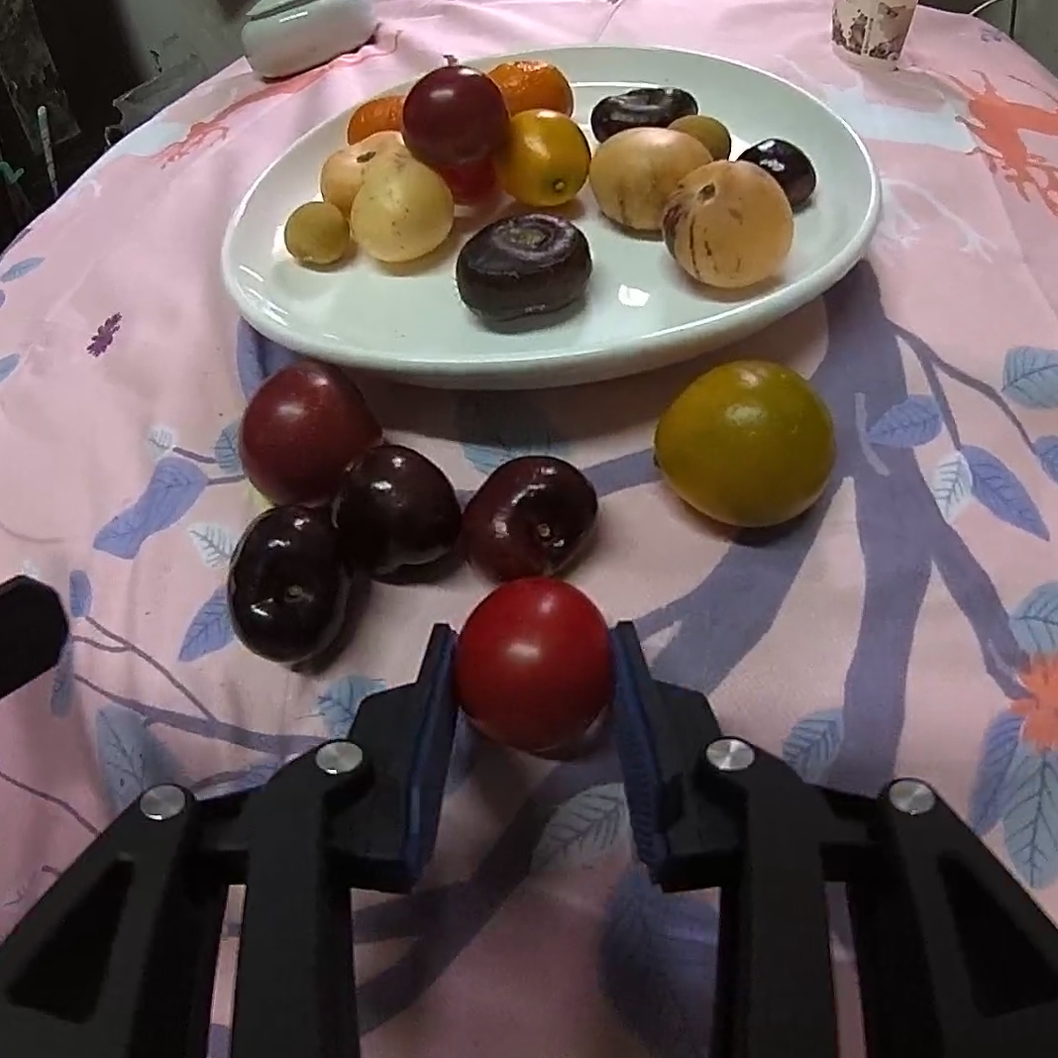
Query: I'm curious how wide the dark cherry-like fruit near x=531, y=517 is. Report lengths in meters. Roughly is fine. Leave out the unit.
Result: 0.03
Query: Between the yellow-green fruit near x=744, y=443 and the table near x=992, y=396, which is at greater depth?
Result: table
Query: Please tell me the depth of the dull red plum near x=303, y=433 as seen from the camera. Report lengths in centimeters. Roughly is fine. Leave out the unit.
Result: 14
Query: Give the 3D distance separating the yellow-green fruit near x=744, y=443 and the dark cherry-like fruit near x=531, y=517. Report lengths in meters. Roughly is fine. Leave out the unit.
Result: 0.05
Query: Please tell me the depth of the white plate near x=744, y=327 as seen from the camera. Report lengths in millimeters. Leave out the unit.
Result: 141
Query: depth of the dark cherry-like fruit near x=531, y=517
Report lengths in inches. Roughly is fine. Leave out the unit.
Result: 5
